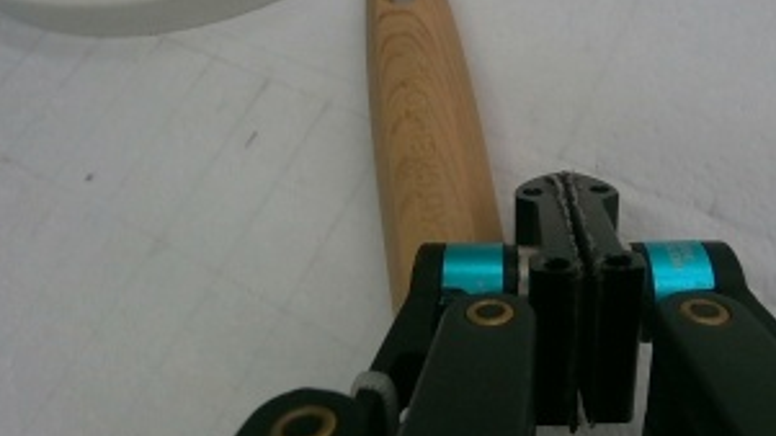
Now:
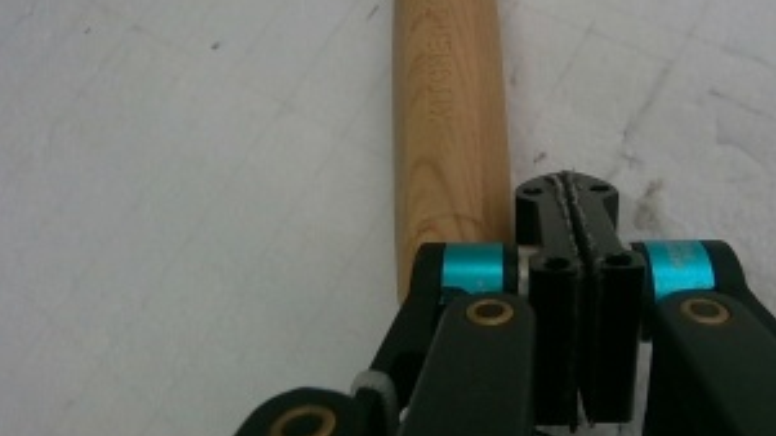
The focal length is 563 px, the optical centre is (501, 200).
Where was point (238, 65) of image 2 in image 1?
[112, 198]
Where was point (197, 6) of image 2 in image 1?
[71, 134]
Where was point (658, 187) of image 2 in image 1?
hidden
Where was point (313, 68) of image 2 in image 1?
[189, 200]
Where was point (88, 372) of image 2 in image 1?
out of view
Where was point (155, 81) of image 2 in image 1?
[24, 217]
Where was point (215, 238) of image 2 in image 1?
[80, 392]
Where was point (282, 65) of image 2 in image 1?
[157, 198]
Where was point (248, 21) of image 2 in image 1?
[124, 151]
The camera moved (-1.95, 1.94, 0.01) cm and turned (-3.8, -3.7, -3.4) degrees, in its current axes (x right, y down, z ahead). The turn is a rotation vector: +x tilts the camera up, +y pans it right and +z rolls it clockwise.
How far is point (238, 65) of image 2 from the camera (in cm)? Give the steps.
Same point in image 1: (112, 198)
Lens distortion: small
Without the rotation = (112, 198) rotated by (3.8, 3.7, 3.4) degrees = (164, 140)
Disparity in y = 140 - 65 = 75 px
Pixels from centre = 140 - 200 = -60 px
Depth = (focal length * move down - pixels from centre * move ahead) / disparity = (563 * 1.94 - (-60) * 0.01) / 75 = (1092.22 - (-0.6)) / 75 = 1092.82 / 75 = 14.6 cm
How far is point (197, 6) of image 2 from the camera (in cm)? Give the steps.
Same point in image 1: (71, 134)
Lens distortion: small
Without the rotation = (71, 134) rotated by (3.8, 3.7, 3.4) degrees = (127, 76)
Disparity in x = 127 - 197 = -70 px
Pixels from centre = 127 - 501 = -374 px
Depth = (focal length * move right - pixels from centre * move ahead) / disparity = (563 * (-1.95) - (-374) * 0.01) / (-70) = (-1097.85 - (-3.74)) / (-70) = -1094.11 / (-70) = 15.6 cm
